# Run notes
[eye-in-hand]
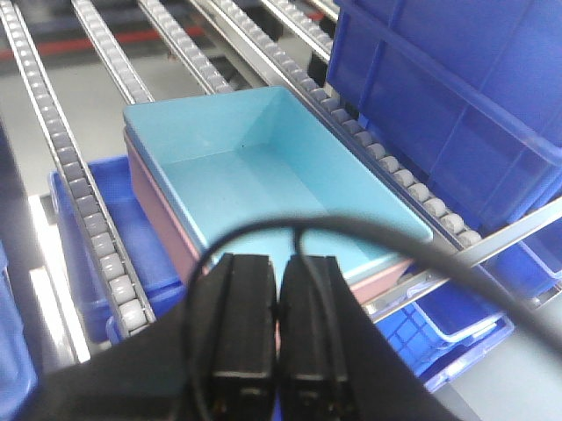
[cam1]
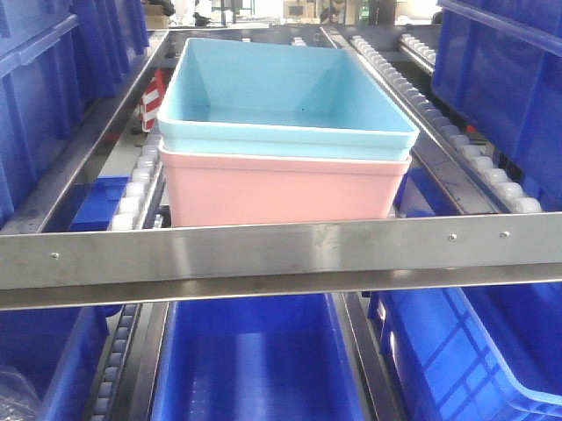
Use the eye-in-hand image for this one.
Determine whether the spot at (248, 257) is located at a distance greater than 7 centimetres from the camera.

yes

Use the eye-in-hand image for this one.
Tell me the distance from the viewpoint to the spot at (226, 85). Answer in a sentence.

The spot at (226, 85) appears at a camera distance of 79.4 centimetres.

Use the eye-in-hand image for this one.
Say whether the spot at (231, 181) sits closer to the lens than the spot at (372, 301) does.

no

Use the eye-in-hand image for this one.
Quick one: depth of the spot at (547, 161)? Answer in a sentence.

The spot at (547, 161) is at a depth of 51.3 centimetres.

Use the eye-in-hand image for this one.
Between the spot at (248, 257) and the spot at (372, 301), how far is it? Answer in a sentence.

Between the spot at (372, 301) and the spot at (248, 257), the distance is 41.3 centimetres.

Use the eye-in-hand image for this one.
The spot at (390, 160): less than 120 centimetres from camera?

yes

